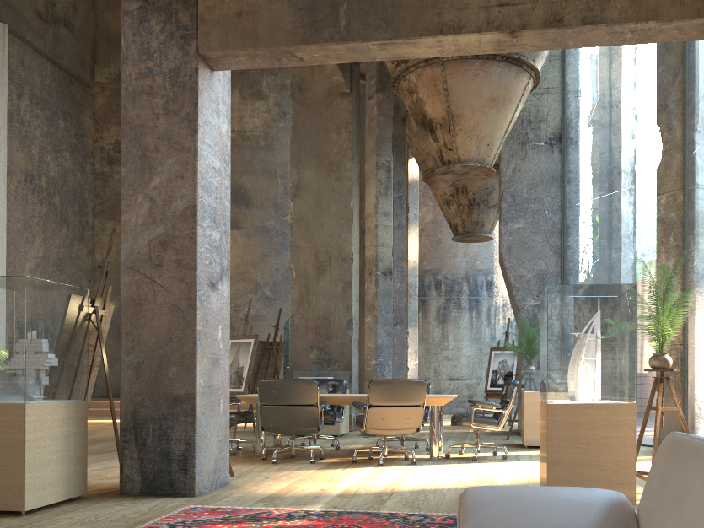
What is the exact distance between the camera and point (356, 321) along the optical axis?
1277cm

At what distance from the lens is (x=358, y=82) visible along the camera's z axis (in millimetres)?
13574

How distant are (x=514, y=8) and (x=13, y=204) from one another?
15.0 meters

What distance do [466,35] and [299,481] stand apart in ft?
12.3

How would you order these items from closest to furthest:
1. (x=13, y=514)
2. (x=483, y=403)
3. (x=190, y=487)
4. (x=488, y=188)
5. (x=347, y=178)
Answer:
(x=13, y=514)
(x=190, y=487)
(x=483, y=403)
(x=347, y=178)
(x=488, y=188)

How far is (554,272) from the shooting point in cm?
1146

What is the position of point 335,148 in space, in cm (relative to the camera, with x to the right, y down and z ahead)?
(-26, -191, 1294)

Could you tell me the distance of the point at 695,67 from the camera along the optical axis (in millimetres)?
21296

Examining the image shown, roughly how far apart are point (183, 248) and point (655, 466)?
4.15 m

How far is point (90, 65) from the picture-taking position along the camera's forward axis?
21430 mm

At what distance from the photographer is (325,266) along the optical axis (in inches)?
499

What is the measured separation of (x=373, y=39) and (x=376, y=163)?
244 inches

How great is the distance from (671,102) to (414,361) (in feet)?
26.9

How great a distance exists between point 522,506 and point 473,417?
18.6ft

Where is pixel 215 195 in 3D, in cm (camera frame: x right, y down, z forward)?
(-109, -53, 609)

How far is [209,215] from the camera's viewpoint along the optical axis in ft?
19.5

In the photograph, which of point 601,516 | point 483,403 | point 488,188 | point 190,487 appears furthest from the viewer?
point 488,188

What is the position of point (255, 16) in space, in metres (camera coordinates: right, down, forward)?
(-0.70, -1.80, 5.83)

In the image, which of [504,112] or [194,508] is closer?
[194,508]

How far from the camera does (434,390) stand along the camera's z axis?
18.3m

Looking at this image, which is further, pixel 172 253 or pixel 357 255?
pixel 357 255

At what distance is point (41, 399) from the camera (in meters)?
25.5
